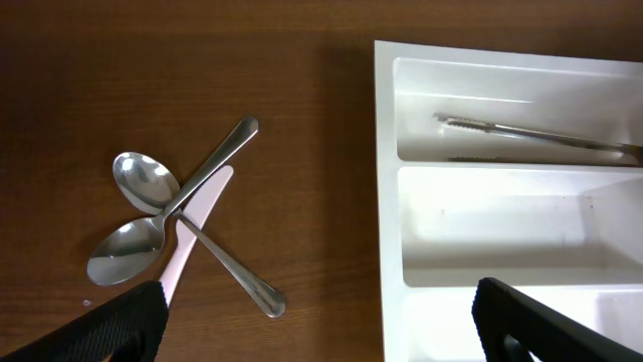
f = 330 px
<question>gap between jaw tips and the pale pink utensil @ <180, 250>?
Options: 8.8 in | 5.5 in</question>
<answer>8.8 in</answer>
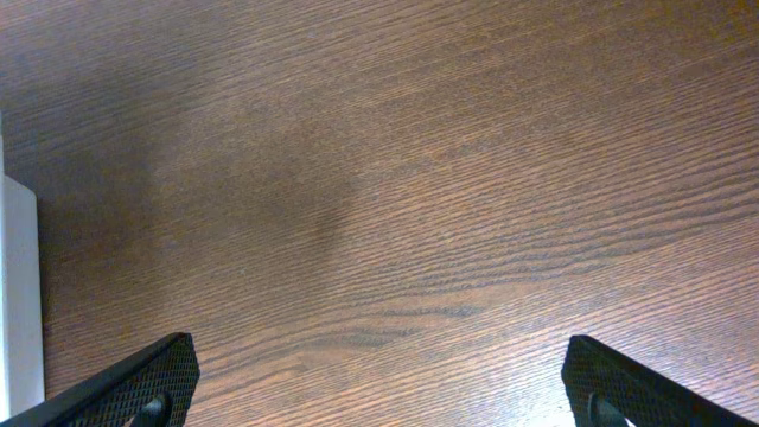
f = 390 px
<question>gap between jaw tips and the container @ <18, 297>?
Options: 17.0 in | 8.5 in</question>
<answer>8.5 in</answer>
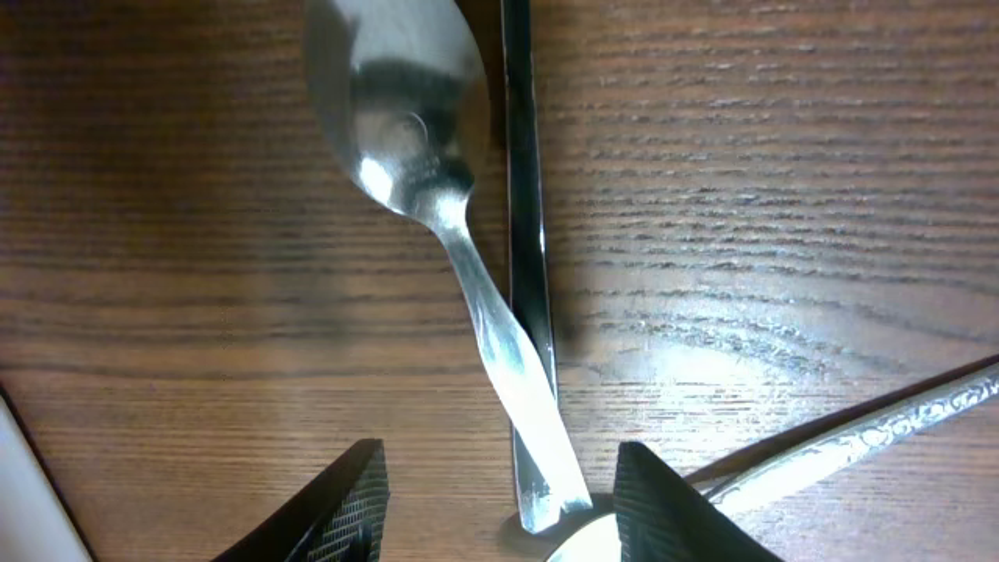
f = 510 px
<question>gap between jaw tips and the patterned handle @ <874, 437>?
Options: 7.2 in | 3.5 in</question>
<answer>3.5 in</answer>
